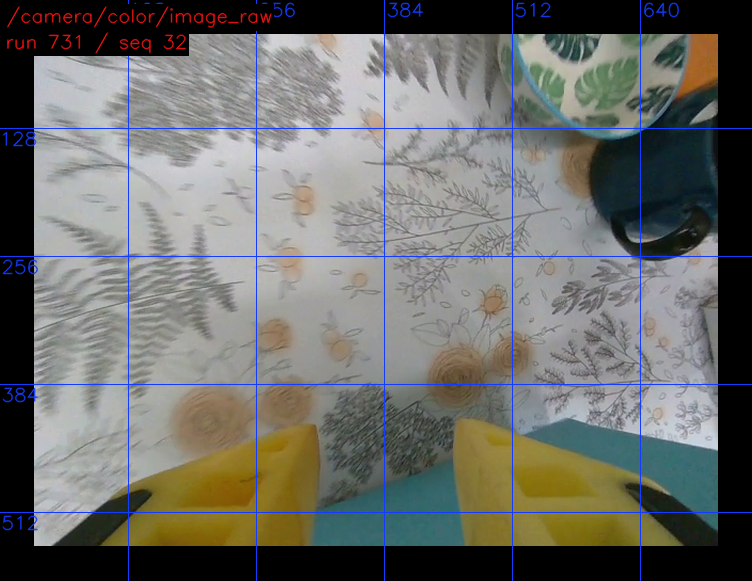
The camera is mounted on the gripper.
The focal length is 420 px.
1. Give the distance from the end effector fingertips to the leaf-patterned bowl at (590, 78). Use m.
0.287 m
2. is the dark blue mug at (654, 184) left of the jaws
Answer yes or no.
no
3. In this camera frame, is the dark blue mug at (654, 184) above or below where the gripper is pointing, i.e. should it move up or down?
up
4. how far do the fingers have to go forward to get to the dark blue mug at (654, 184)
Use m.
0.177 m
